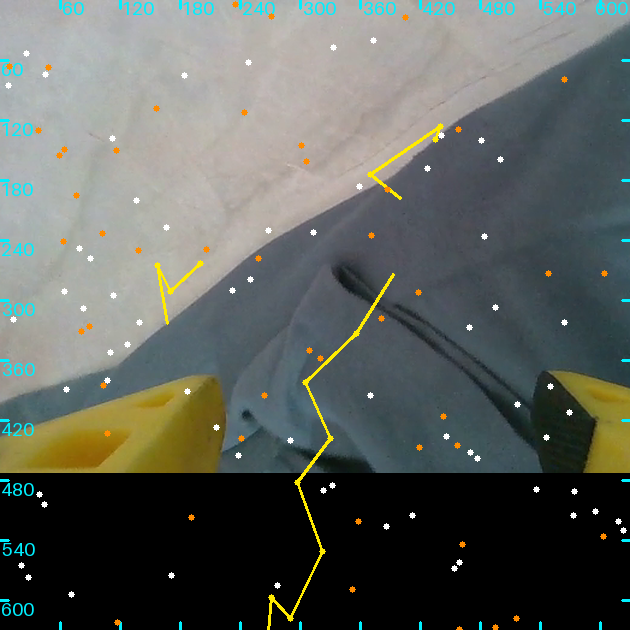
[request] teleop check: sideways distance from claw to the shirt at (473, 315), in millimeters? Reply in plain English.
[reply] 35 mm right to line up with the shirt at (473, 315).
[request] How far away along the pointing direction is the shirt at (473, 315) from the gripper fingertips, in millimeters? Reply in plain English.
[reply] 70 mm in the pointing direction.
